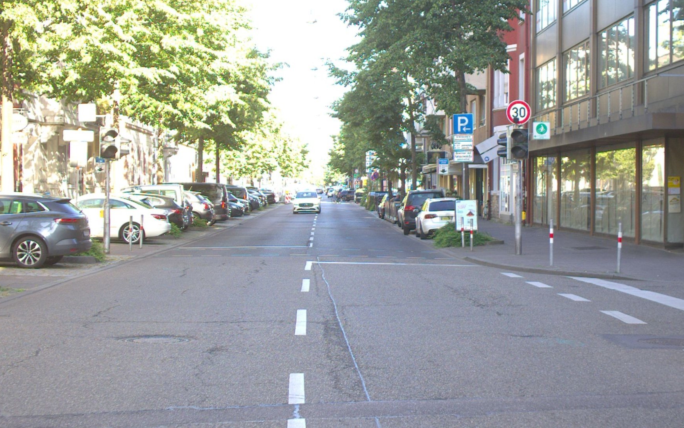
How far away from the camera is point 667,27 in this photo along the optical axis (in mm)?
35254

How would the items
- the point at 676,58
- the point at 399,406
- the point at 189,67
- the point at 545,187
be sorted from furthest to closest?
the point at 545,187, the point at 189,67, the point at 676,58, the point at 399,406

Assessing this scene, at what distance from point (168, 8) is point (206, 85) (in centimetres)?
283

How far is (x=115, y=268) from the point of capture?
84.3 feet

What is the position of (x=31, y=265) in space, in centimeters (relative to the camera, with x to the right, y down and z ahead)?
(-596, 97, 2566)

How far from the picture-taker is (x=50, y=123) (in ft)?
171

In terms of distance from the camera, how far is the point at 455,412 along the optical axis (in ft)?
30.2

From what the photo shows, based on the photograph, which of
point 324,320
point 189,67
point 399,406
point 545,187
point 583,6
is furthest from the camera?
point 545,187

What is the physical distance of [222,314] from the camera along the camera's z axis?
15.9 meters

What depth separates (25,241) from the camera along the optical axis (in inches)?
1024

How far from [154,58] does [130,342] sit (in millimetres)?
32234

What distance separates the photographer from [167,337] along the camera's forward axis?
13.7m

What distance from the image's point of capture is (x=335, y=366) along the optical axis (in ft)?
37.5

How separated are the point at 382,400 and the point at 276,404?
0.81 metres

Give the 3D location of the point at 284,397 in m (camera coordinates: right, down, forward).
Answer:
(-0.42, 1.33, 9.76)

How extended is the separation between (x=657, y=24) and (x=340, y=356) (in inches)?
992

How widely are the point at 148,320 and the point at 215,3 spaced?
3036 cm

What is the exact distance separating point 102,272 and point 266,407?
15307 millimetres

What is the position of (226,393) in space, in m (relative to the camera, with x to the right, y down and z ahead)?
(-0.86, 1.33, 9.99)

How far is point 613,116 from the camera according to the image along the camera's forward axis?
35082 millimetres

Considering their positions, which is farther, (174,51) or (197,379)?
(174,51)

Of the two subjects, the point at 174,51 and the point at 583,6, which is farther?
the point at 583,6

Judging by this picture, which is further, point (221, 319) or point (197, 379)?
point (221, 319)
